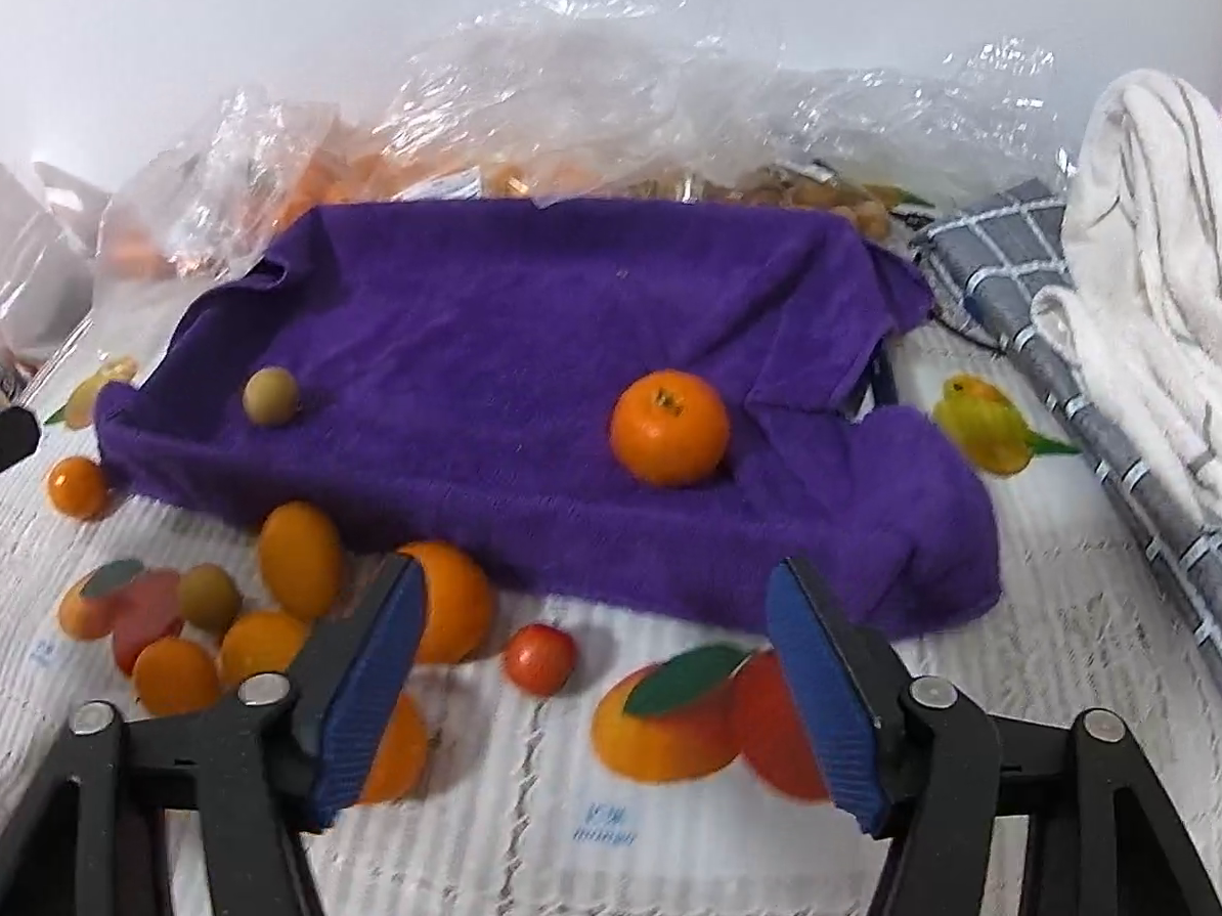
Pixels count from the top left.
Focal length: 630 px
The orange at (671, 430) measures 41 millimetres across.
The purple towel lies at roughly 299 millimetres from the camera.
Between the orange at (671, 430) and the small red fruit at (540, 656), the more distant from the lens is the orange.
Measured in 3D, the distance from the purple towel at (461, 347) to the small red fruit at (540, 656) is 170 millimetres.
